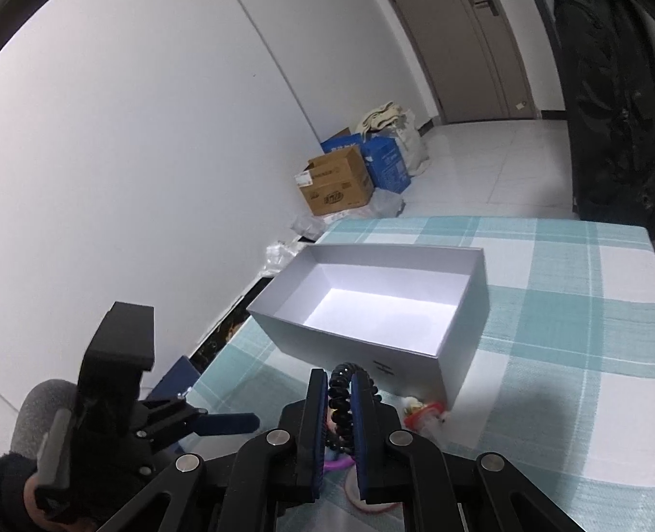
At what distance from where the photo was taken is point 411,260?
0.783 feet

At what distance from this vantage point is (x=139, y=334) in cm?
11.9

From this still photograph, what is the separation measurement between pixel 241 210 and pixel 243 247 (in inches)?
5.98

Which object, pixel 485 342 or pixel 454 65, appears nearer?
pixel 485 342

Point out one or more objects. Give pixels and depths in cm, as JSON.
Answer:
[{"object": "coil", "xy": [341, 402], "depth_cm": 11.8}]

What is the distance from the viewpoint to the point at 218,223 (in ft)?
3.589

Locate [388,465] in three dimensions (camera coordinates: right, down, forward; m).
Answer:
(0.016, 0.051, 0.063)

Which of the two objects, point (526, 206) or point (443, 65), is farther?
point (443, 65)

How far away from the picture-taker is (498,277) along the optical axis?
0.788 ft

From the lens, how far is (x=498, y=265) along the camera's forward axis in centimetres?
25.3

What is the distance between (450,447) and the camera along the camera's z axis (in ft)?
0.481

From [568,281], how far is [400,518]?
22.8 cm

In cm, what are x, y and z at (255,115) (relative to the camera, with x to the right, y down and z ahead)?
(-31.2, -65.4, 114.1)

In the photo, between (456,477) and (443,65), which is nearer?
(456,477)

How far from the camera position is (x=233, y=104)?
1066 mm

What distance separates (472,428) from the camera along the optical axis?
15.0cm

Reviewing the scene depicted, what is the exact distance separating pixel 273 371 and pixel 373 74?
2016 millimetres

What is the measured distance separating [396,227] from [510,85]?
2249 millimetres
